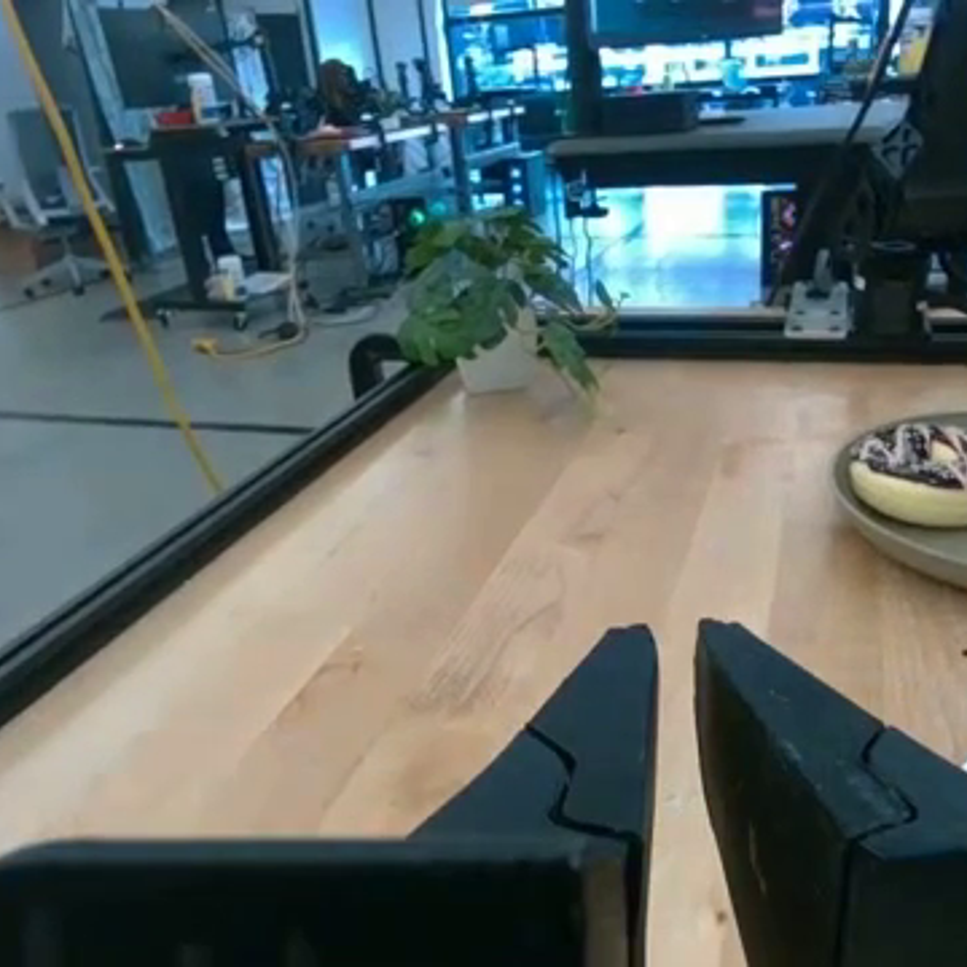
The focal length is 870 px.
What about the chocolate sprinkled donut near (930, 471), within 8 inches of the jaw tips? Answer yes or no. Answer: no
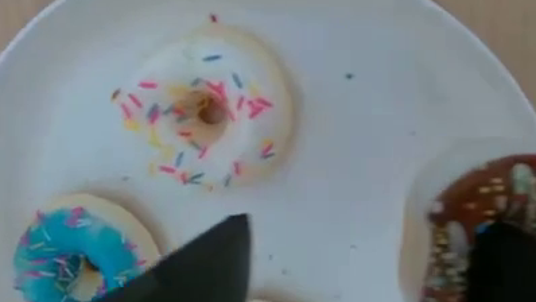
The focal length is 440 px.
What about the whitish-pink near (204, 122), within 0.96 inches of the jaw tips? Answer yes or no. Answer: no
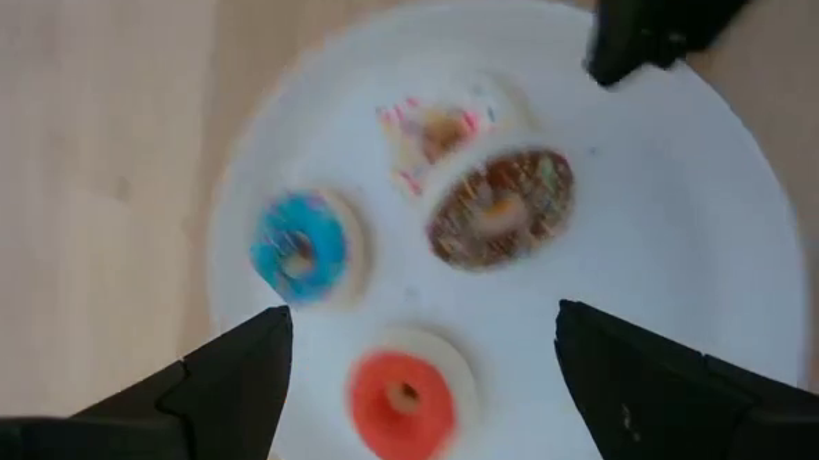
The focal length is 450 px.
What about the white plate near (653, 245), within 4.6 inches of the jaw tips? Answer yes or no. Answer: yes
